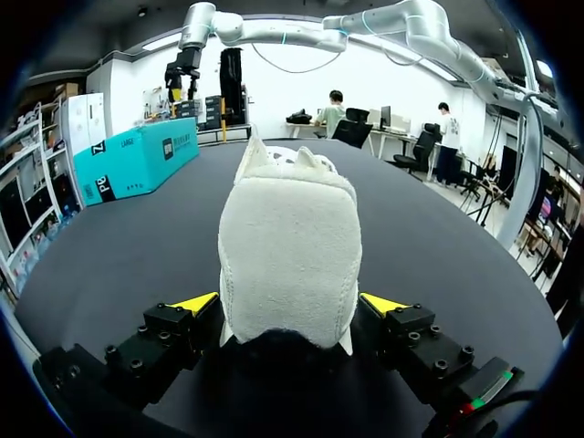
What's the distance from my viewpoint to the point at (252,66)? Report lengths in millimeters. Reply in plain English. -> In this image, the depth of the point at (252,66) is roughly 2213 millimeters.
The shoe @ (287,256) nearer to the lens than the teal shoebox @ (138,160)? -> yes
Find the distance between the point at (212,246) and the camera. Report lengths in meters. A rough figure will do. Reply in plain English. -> From the viewpoint of this photo, the point at (212,246) is 0.21 meters away.
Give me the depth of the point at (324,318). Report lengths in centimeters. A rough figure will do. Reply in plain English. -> In camera coordinates, the point at (324,318) has a depth of 6 centimeters.
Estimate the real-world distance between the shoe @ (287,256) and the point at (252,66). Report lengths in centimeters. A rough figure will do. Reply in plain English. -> As the crow flies, the shoe @ (287,256) to the point at (252,66) is 332 centimeters.
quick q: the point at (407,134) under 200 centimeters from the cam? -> no
